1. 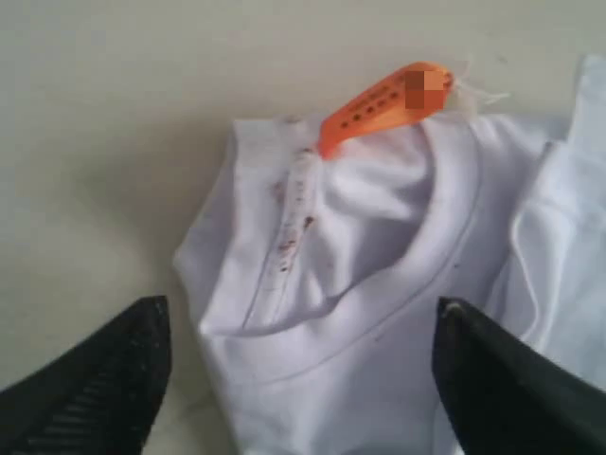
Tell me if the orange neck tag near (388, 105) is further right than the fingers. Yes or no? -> yes
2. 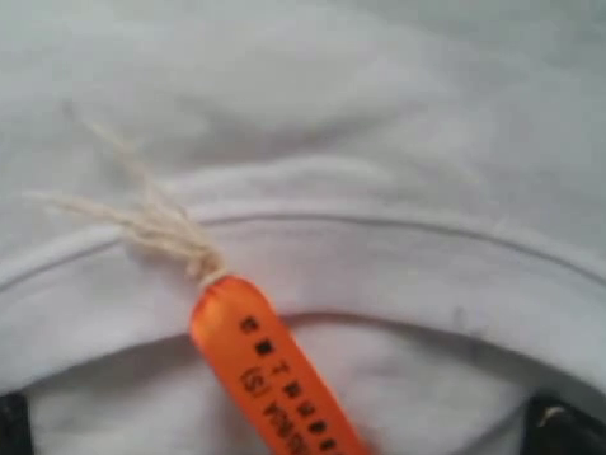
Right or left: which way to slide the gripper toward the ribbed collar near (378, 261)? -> right
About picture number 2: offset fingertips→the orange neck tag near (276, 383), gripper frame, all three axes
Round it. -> 0 cm to the left / 2 cm up / 1 cm back
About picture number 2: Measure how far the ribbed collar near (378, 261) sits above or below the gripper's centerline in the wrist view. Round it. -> 4 cm up
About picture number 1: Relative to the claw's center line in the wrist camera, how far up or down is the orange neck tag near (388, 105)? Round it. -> 5 cm up
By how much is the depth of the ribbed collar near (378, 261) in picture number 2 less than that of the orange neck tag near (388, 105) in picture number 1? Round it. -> 4 cm
